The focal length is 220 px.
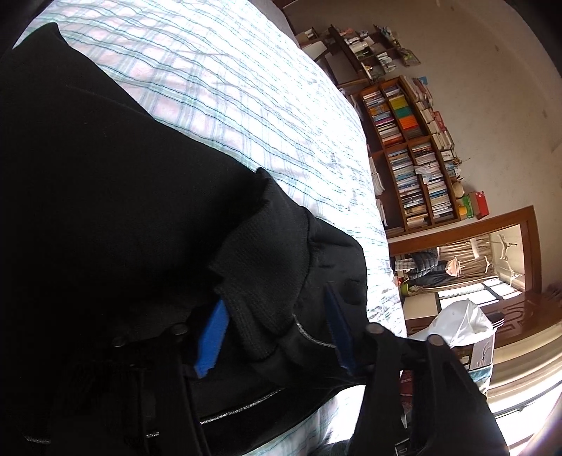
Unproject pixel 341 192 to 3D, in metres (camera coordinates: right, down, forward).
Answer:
(0.120, -0.072, 0.392)

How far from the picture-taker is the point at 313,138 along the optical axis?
0.360 meters

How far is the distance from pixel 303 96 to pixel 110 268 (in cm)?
43.2

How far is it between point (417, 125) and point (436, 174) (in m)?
0.570

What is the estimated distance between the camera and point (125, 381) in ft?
0.154

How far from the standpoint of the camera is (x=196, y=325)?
76 millimetres

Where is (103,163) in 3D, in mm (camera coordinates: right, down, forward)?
(-90, -34, 80)

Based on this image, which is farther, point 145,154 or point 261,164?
point 261,164

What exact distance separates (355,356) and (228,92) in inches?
10.34

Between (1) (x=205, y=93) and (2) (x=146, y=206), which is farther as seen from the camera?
(1) (x=205, y=93)

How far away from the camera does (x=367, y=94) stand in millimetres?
2008

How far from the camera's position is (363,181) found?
0.531 m

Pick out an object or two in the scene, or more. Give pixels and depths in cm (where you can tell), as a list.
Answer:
- white plastic bag [460, 322]
- plaid bed sheet [245, 87]: 23.7 cm
- ribbed cuff [266, 253]

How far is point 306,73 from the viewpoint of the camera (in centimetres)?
40.0

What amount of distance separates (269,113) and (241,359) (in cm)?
28.5

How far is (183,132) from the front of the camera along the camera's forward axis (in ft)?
0.499

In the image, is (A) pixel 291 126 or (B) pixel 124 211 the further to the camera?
(A) pixel 291 126

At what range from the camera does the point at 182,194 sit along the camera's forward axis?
11.8 centimetres
